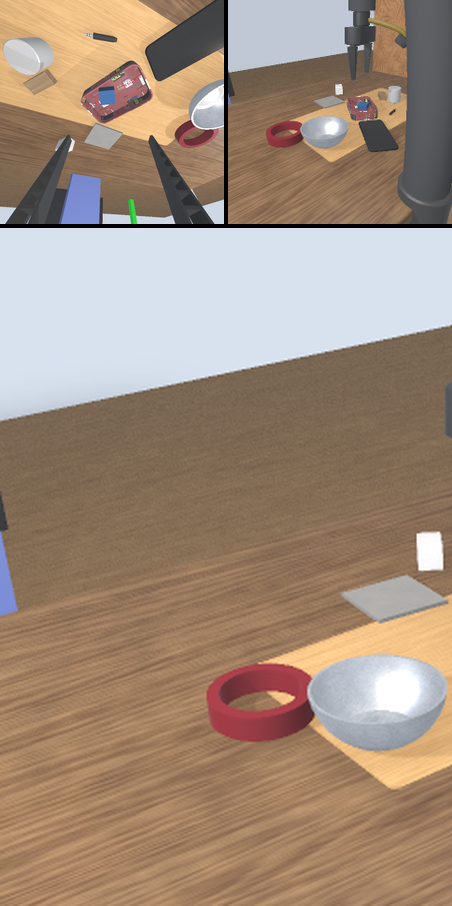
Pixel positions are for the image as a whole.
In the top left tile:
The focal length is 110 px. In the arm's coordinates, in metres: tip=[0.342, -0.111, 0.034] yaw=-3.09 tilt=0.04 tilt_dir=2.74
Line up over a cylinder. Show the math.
Cylinder: at (28, 54)
Spot straight below the gripper: (108, 101)
Offset right in the picture ≈ -0.105 m
Offset up in the picture ≈ 0.092 m
Picture right, in the arm's axes = (cos(yaw), sin(yaw)) = (cos(-3.09), sin(-3.09)) = (-0.999, -0.052)
Picture up, in the arm's axes = (-sin(yaw), cos(yaw)) = (0.052, -0.999)
Move = offset right · picture right + offset up · picture up = -0.105 · (-0.999, -0.052) + 0.092 · (0.052, -0.999) = (0.110, -0.086) m
Goal = tip + move = (0.342, -0.111) + (0.110, -0.086) = (0.452, -0.197) m
Distance to move = √(0.110² + (-0.086)²) = 0.140 m
Lined up before moving (within 0.02 m)? 0.140 ≥ 0.02, so no
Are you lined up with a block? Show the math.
Block: at (106, 95)
Spot straight below the gripper: (108, 101)
Offset right in the picture ≈ -0.002 m
Offset up in the picture ≈ 0.015 m
Picture right, in the arm's axes = (cos(yaw), sin(yaw)) = (cos(-3.09), sin(-3.09)) = (-0.999, -0.052)
Picture up, in the arm's axes = (-sin(yaw), cos(yaw)) = (0.052, -0.999)
Move = offset right · picture right + offset up · picture up = -0.002 · (-0.999, -0.052) + 0.015 · (0.052, -0.999) = (0.003, -0.015) m
Goal = tip + move = (0.342, -0.111) + (0.003, -0.015) = (0.345, -0.126) m
Distance to move = √(0.003² + (-0.015)²) = 0.015 m
Lined up (within 0.02 m)? 0.015 < 0.02, so yes
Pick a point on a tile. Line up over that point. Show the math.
Tile: at (102, 136)
Spot straight below the gripper: (108, 101)
Offset right in the picture ≈ -0.017 m
Offset up in the picture ≈ -0.126 m
Picture right, in the arm's axes = (cos(yaw), sin(yaw)) = (cos(-3.09), sin(-3.09)) = (-0.999, -0.052)
Picture up, in the arm's axes = (-sin(yaw), cos(yaw)) = (0.052, -0.999)
Move = offset right · picture right + offset up · picture up = -0.017 · (-0.999, -0.052) + (-0.126) · (0.052, -0.999) = (0.010, 0.127) m
Goal = tip + move = (0.342, -0.111) + (0.010, 0.127) = (0.352, 0.016) m
Distance to move = √(0.010² + 0.127²) = 0.127 m
Lined up before moving (within 0.02 m)? 0.127 ≥ 0.02, so no
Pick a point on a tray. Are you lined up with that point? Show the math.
Tray: at (124, 90)
Spot straight below the gripper: (108, 101)
Offset right in the picture ≈ 0.035 m
Offset up in the picture ≈ 0.016 m
Picture right, in the arm's axes = (cos(yaw), sin(yaw)) = (cos(-3.09), sin(-3.09)) = (-0.999, -0.052)
Picture up, in the arm's axes = (-sin(yaw), cos(yaw)) = (0.052, -0.999)
Move = offset right · picture right + offset up · picture up = 0.035 · (-0.999, -0.052) + 0.016 · (0.052, -0.999) = (-0.034, -0.018) m
Goal = tip + move = (0.342, -0.111) + (-0.034, -0.018) = (0.308, -0.129) m
Distance to move = √((-0.034)² + (-0.018)²) = 0.038 m
Lined up (within 0.02 m)? 0.038 ≥ 0.02, so no
